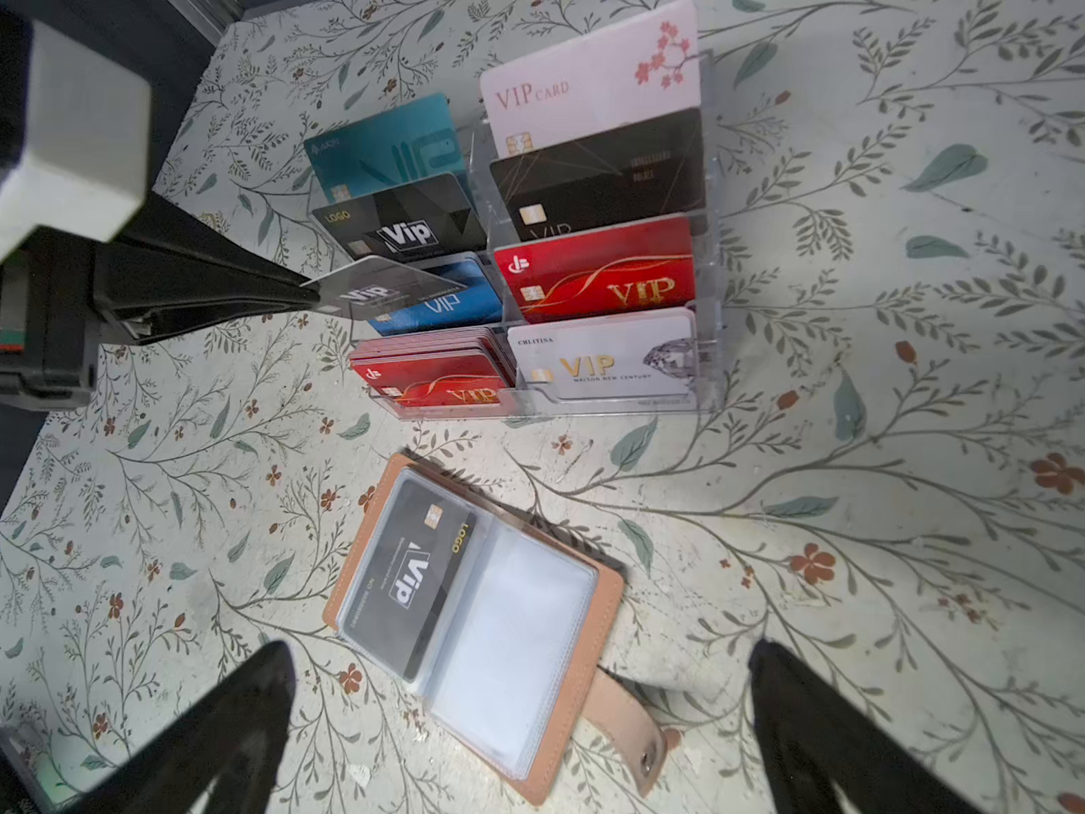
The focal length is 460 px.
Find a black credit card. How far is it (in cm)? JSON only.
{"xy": [629, 174], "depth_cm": 19.1}
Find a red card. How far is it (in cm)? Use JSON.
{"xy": [620, 268], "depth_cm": 20.7}
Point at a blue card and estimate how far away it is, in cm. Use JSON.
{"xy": [394, 147], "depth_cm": 22.4}
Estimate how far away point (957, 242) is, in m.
0.207
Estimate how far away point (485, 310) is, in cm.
24.9
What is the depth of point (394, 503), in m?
0.275
